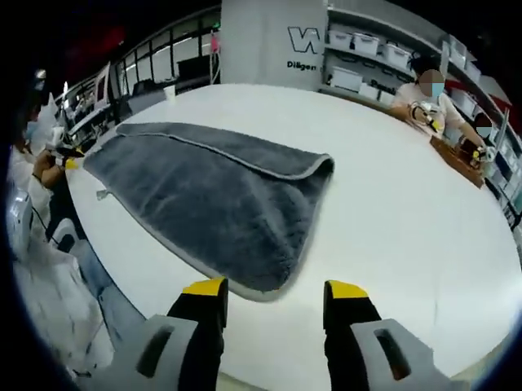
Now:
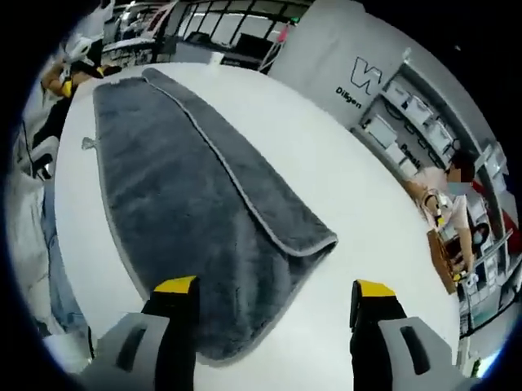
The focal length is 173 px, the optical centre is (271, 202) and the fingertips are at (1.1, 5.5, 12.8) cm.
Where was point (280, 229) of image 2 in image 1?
[280, 168]
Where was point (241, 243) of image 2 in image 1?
[255, 191]
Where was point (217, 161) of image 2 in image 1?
[212, 152]
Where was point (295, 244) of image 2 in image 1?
[297, 172]
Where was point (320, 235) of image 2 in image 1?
[313, 158]
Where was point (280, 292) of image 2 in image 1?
[304, 209]
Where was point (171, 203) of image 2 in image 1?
[189, 189]
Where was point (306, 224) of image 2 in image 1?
[300, 158]
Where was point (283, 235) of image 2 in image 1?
[284, 170]
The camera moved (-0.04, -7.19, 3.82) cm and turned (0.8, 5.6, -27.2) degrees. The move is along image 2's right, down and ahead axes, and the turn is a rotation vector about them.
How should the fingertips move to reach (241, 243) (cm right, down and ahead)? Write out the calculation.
Same point in image 1: (255, 191)
Lens distortion: small
Without the rotation = (255, 191) rotated by (-0.8, -5.6, 27.2) degrees = (245, 183)
Disparity in y = 183 − 243 = -60 px
Pixels from centre = 183 − 202 = -19 px
Depth = (focal length × move down − pixels from centre × move ahead) ÷ disparity = (173 × (-7.19) − (-19) × 3.82) ÷ (-60) = (-1243.87 − (-72.58)) ÷ (-60) = -1171.29 ÷ (-60) = 19.5 cm
Right of the camera = (x − centre x) × depth ÷ focal length = (241 − 271) × 19.5 ÷ 173 = -3.4 cm
Down from the camera = (y − centre y) × depth ÷ focal length = (243 − 202) × 19.5 ÷ 173 = 4.6 cm
From the fingertips = (right, down, depth) − fingertips = (-3.4, 4.6, 19.5) − (1.1, 5.5, 12.8) = (-4.5, -0.9, 6.7) cm
Between the fingers? no
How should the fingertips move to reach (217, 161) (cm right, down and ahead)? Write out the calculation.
Same point in image 1: (212, 152)
Lens distortion: too large to triangulate
Estimated depth ≈ 25.1 cm
Right of the camera ≈ -8.2 cm
Down from the camera ≈ -6.3 cm
From the fingertips = (right, down, depth) − fingertips = (-8.2, -6.3, 25.1) − (1.1, 5.5, 12.8) = (-9.3, -11.8, 12.3) cm
Between the fingers? no
